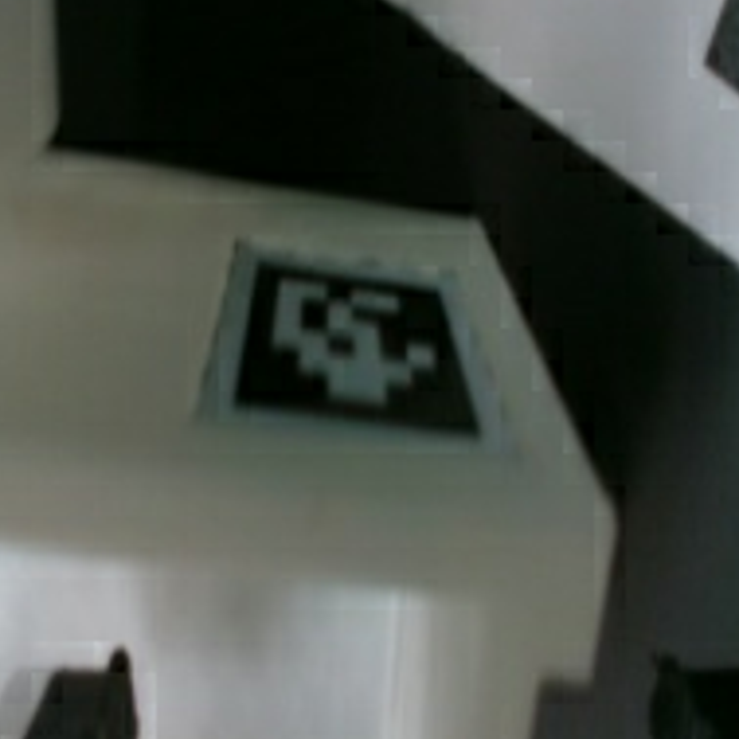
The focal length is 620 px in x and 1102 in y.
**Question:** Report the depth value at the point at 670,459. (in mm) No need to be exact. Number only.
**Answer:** 96

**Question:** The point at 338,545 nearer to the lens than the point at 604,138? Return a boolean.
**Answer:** True

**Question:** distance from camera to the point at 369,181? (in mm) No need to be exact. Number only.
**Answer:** 84

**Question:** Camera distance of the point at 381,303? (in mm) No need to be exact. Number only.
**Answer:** 66

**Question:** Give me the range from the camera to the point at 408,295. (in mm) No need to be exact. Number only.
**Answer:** 68

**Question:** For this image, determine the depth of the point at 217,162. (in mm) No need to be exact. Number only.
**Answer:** 83

